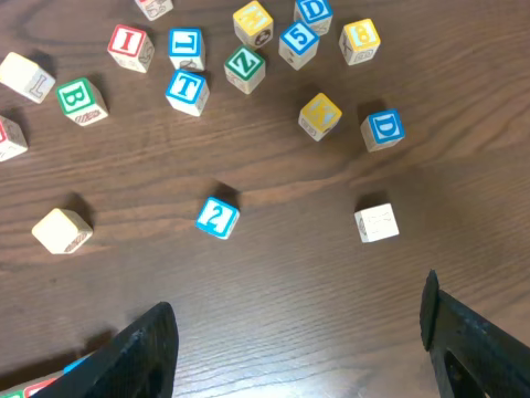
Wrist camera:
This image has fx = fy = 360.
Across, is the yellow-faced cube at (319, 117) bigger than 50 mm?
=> no
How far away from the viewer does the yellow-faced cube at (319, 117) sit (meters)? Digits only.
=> 0.346
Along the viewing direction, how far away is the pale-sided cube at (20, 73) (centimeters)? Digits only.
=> 33.2
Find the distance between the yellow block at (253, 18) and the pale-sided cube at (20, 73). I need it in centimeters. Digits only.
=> 22.6
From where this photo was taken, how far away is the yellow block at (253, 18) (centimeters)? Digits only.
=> 35.7
